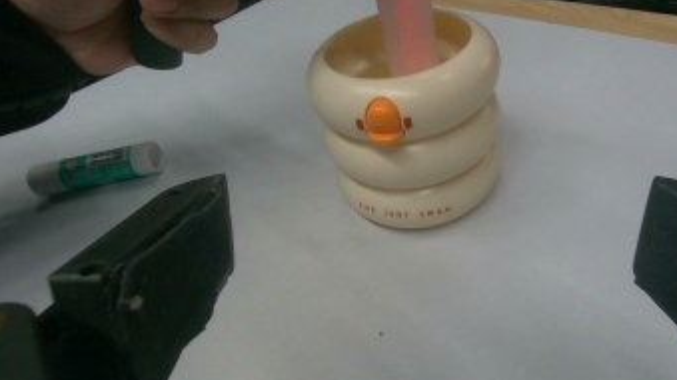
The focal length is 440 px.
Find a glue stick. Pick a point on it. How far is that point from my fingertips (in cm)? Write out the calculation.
Where the fingertips would meet: pixel (423, 195), depth: about 11.2 cm
Glue stick: pixel (120, 165), depth: about 32.8 cm
Forward = object depth - fingertip depth = 32.8 - 11.2 = 21.6 cm
Right of the fingertips: about -21.3 cm
Down from the fingertips: about -1.0 cm
Straight-line distance = sqrt(forward^2 + right^2 + down^2) = sqrt(21.6^2 + (-21.3)^2 + (-1.0)^2) = 30.4 cm
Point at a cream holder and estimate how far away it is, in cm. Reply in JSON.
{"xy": [414, 125], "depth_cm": 19.8}
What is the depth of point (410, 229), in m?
0.259
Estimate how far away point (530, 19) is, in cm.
47.9
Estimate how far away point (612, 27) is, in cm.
43.7
